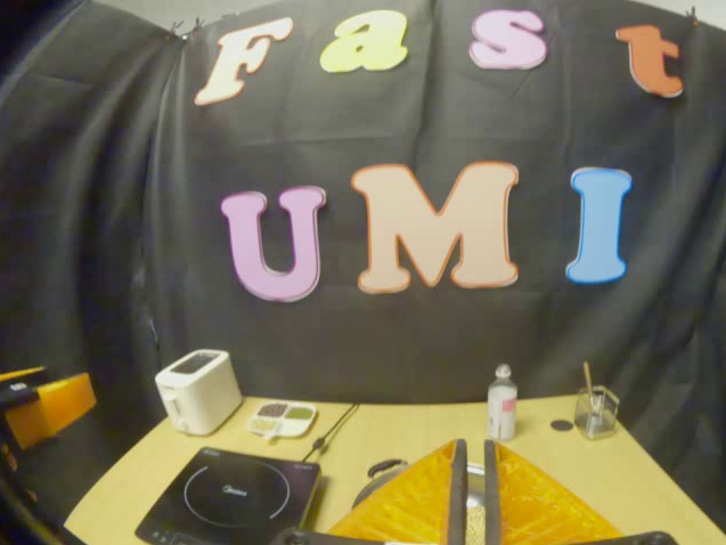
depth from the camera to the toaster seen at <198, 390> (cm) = 78
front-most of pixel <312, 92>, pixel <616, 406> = pixel <616, 406>
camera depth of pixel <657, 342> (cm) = 72
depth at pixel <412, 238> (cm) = 79
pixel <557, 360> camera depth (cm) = 79
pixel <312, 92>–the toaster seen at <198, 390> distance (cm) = 80
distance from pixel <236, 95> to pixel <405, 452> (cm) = 98
